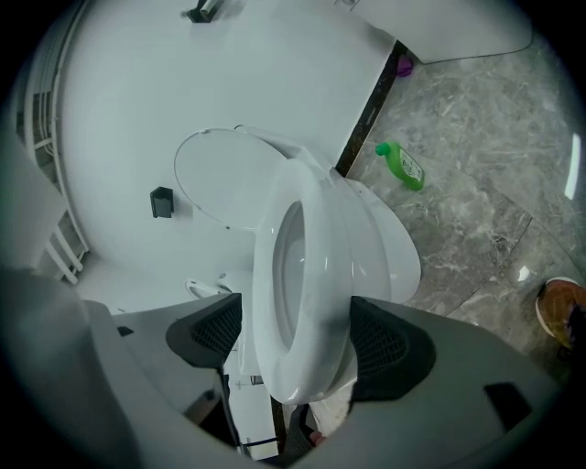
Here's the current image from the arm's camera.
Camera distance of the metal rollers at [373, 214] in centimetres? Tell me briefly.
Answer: I don't see any metal rollers in this image.
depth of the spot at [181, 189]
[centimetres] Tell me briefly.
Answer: Around 45.4 cm.
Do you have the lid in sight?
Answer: Yep.
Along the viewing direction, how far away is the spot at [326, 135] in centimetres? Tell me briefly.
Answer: Looks like 63.2 cm.
